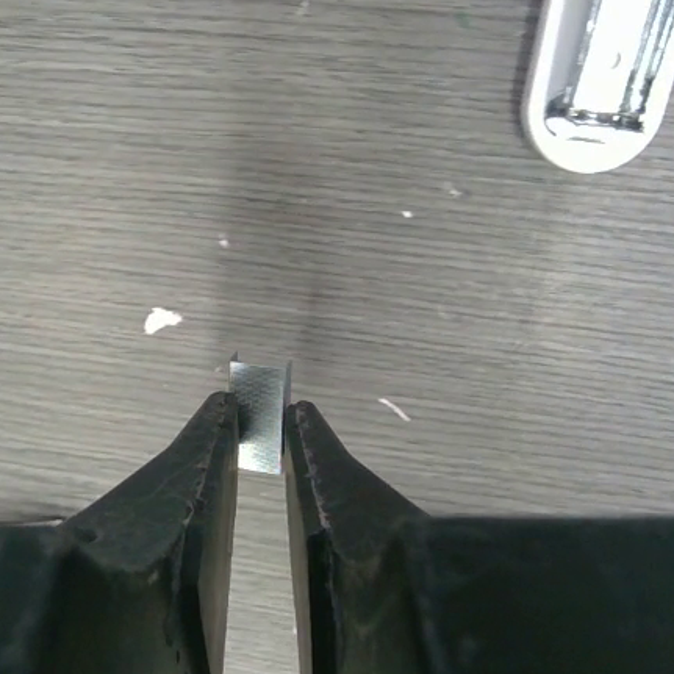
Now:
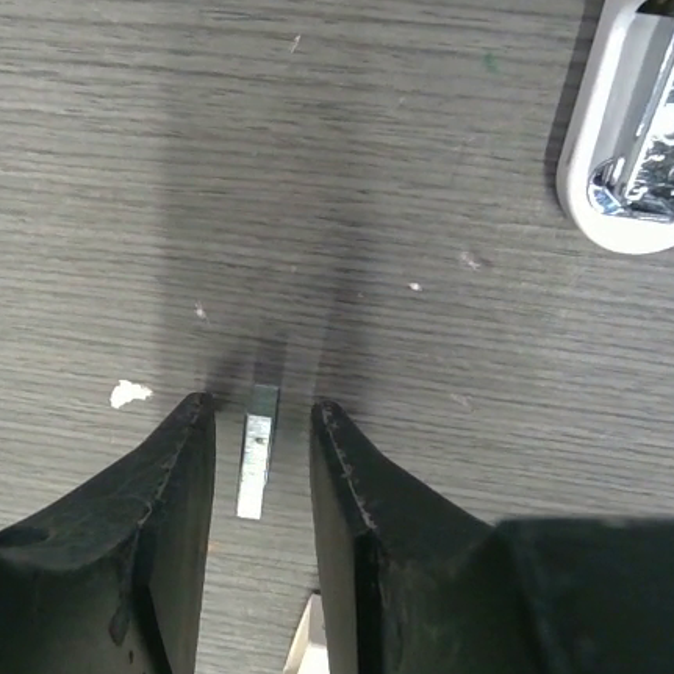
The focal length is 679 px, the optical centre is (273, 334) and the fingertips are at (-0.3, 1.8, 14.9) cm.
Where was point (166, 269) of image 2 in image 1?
[196, 205]
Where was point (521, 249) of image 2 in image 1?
[495, 178]
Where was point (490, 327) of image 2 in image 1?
[472, 249]
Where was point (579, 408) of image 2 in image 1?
[554, 323]
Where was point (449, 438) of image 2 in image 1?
[441, 355]
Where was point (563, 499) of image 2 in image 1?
[545, 412]
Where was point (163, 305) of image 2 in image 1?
[193, 237]
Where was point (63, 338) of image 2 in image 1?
[106, 270]
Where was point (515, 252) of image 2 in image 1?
[490, 181]
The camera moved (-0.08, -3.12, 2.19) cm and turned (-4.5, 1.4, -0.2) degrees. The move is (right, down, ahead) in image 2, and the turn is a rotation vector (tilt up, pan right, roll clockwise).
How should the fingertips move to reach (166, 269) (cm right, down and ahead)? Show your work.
In image 1: (196, 205)
Lens distortion: small
Without the rotation = (196, 205) rotated by (4.5, -1.4, 0.2) degrees = (178, 148)
Shift in y = 148 − 269 = -121 px
Pixels from centre = 148 − 334 = -186 px
Depth = (focal length × move down − pixels from centre × move ahead) ÷ shift = (679 × (-3.12) − (-186) × 2.19) ÷ (-121) = (-2118.48 − (-407.34)) ÷ (-121) = -1711.14 ÷ (-121) = 14.1 cm
Right of the camera = (x − centre x) × depth ÷ focal length = (166 − 273) × 14.1 ÷ 679 = -2.2 cm
Down from the camera = (y − centre y) × depth ÷ focal length = (269 − 334) × 14.1 ÷ 679 = -1.3 cm
From the fingertips = (right, down, depth) − fingertips = (-2.2, -1.3, 14.1) − (-0.3, 1.8, 14.9) = (-1.9, -3.1, -0.8) cm
Would closing now pinch that exact spot? no
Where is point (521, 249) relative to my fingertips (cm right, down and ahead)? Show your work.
In image 1: (495, 178)
Lens distortion: small
Without the rotation = (495, 178) rotated by (4.5, -1.4, 0.2) degrees = (482, 123)
Shift in y = 123 − 249 = -126 px
Pixels from centre = 123 − 334 = -211 px
Depth = (focal length × move down − pixels from centre × move ahead) ÷ shift = (679 × (-3.12) − (-211) × 2.19) ÷ (-126) = (-2118.48 − (-462.09)) ÷ (-126) = -1656.39 ÷ (-126) = 13.1 cm
Right of the camera = (x − centre x) × depth ÷ focal length = (521 − 273) × 13.1 ÷ 679 = 4.8 cm
Down from the camera = (y − centre y) × depth ÷ focal length = (249 − 334) × 13.1 ÷ 679 = -1.6 cm
From the fingertips = (right, down, depth) − fingertips = (4.8, -1.6, 13.1) − (-0.3, 1.8, 14.9) = (5.1, -3.4, -1.8) cm
Would closing now pinch that exact spot? no
